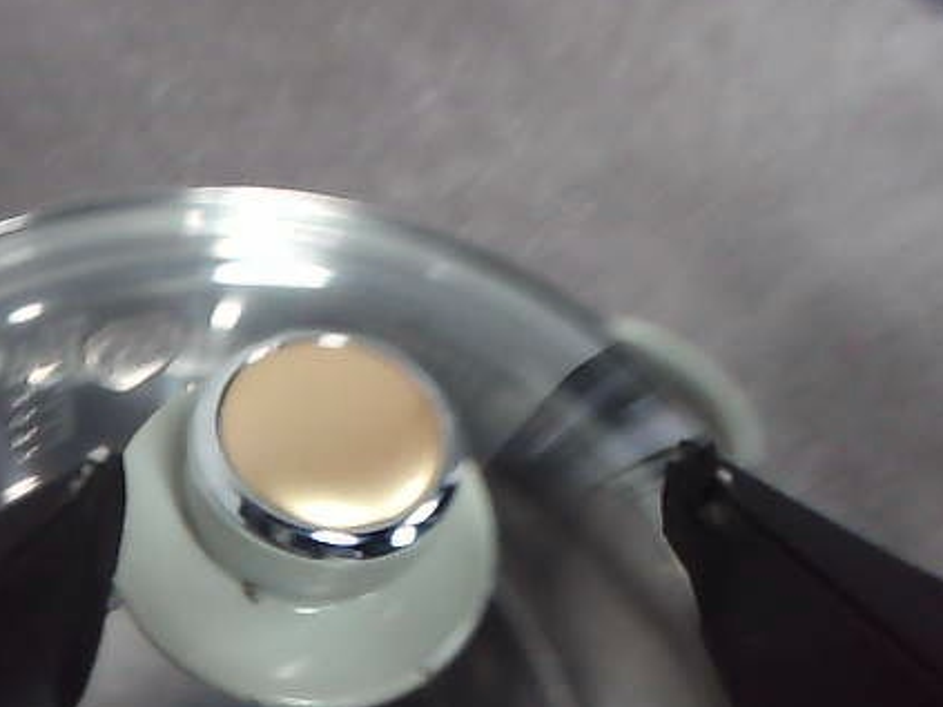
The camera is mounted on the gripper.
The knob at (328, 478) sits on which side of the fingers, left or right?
left

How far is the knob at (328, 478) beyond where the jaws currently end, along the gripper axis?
1.0 in

